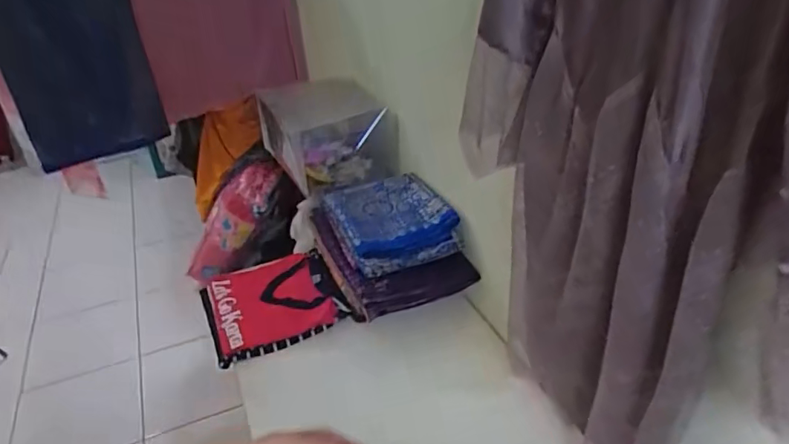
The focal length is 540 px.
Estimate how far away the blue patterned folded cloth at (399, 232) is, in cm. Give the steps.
Edge pixels: (340, 245), (456, 211)
Physical span ≈ 26.4 cm
Span in pixels = √((456 - 340)² + (245 - 211)²) = 121 px
Depth = focal length × physical span / span in pixels = 540 × 26.4 / 121 = 117.8 cm
